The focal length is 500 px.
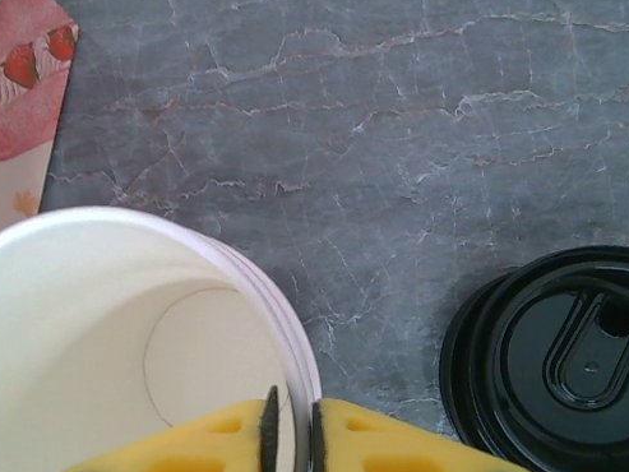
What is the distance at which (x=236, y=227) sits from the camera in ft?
0.794

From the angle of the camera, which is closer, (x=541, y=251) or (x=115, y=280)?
(x=115, y=280)

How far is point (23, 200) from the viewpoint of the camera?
0.775ft

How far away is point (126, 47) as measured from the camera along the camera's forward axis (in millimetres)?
257

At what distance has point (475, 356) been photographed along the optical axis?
0.187 meters

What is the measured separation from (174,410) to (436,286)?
0.127 metres

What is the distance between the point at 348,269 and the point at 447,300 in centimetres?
4.7

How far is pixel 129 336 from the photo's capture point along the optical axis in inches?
6.34

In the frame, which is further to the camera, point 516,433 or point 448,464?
point 516,433

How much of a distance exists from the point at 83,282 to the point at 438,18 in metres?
0.208

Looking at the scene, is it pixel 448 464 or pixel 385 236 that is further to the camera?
pixel 385 236

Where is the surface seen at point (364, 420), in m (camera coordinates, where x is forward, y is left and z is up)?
(0.081, -0.008, -0.030)

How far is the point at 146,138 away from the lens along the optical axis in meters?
0.251

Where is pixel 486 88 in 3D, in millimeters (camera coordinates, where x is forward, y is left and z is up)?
(241, -82, 71)

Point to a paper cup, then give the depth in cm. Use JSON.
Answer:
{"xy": [32, 351], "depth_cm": 12.8}

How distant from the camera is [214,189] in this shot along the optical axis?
0.245 m

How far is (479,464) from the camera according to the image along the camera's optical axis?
0.220 ft

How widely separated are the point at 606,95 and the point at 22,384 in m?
0.262
